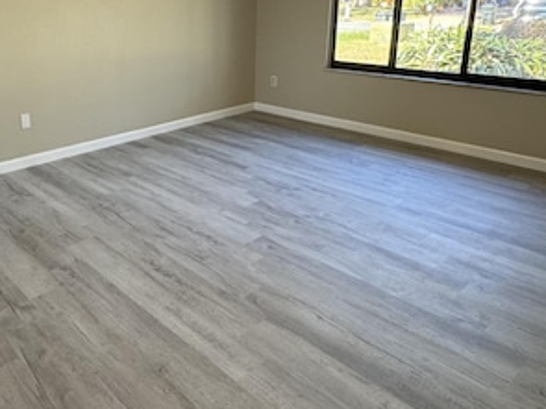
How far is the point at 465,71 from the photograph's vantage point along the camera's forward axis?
4233mm

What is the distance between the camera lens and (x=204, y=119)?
196 inches

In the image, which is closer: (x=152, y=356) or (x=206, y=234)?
(x=152, y=356)

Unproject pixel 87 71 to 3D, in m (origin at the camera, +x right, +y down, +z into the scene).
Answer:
(-1.61, -1.15, 3.65)

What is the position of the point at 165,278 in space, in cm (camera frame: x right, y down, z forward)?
(-55, 35, 229)

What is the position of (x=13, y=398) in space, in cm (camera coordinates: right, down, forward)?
(-90, 66, 156)

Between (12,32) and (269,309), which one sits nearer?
(269,309)

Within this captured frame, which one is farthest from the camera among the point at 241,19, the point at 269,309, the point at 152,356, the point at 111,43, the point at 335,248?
the point at 241,19

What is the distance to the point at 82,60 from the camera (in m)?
3.57

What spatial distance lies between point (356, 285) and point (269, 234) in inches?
22.9

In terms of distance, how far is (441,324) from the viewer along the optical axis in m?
2.25

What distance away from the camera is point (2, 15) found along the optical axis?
2892mm

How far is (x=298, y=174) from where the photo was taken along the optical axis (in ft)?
12.0

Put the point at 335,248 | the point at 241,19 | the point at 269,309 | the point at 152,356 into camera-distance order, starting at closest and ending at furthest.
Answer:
1. the point at 152,356
2. the point at 269,309
3. the point at 335,248
4. the point at 241,19

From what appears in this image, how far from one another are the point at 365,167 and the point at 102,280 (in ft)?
7.79

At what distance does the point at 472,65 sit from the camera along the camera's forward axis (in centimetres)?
420

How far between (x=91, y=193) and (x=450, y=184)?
2.54 metres

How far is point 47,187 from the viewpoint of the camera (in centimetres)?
311

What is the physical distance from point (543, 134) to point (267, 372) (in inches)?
125

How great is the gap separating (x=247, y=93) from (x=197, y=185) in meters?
2.41

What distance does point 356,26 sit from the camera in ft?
15.2

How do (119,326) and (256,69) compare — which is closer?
(119,326)

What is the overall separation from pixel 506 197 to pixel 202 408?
2.67 metres
